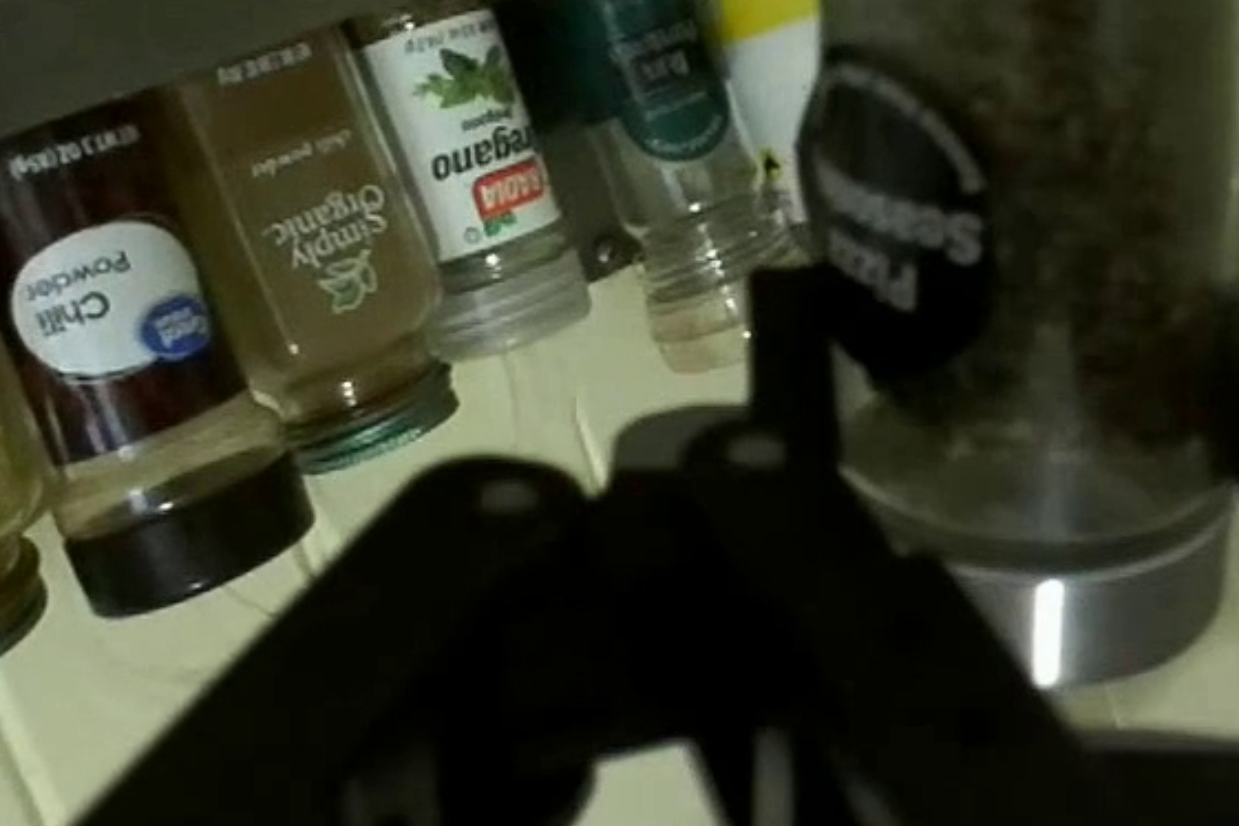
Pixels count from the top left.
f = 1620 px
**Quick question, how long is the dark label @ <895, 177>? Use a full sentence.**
The estimate for the length of the dark label @ <895, 177> is 28mm.

